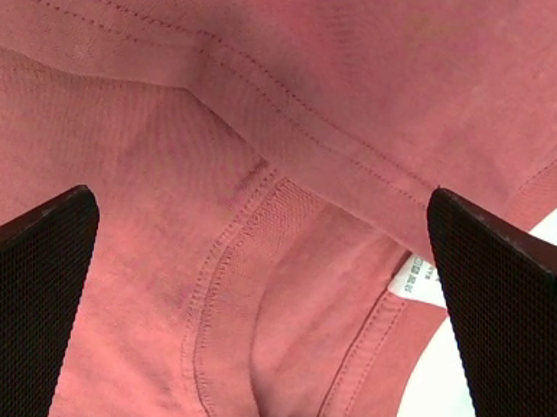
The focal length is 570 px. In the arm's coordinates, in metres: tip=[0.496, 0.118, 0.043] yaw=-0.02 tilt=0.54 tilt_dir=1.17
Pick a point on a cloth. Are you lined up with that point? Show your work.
Cloth: pixel (264, 13)
Going straight down, the gripper lands at: (243, 162)
Offset right in the image ≈ 0.005 m
Offset up in the image ≈ 0.045 m
Image right, in the arm's axes = (cos(yaw), sin(yaw)) = (cos(-0.02), sin(-0.02)) = (1.000, -0.020)
Image up, in the arm's axes = (-sin(yaw), cos(yaw)) = (0.020, 1.000)
Move = offset right × image right + offset up × image up = 0.005 × (1.000, -0.020) + 0.045 × (0.020, 1.000) = (0.006, 0.045) m
Goal = tip + move = (0.496, 0.118) + (0.006, 0.045) = (0.502, 0.163) m
Distance to move = √(0.006² + 0.045²) = 0.045 m
Lined up (within 0.02 m)? 0.045 ≥ 0.02, so no
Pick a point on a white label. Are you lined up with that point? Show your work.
White label: pixel (416, 282)
Going straight down, the gripper lands at: (243, 162)
Offset right in the image ≈ 0.062 m
Offset up in the image ≈ -0.052 m
Image right, in the arm's axes = (cos(yaw), sin(yaw)) = (cos(-0.02), sin(-0.02)) = (1.000, -0.020)
Image up, in the arm's axes = (-sin(yaw), cos(yaw)) = (0.020, 1.000)
Move = offset right × image right + offset up × image up = 0.062 × (1.000, -0.020) + (-0.052) × (0.020, 1.000) = (0.061, -0.053) m
Goal = tip + move = (0.496, 0.118) + (0.061, -0.053) = (0.557, 0.065) m
Distance to move = √(0.061² + (-0.053)²) = 0.081 m
Lined up (within 0.02 m)? 0.081 ≥ 0.02, so no
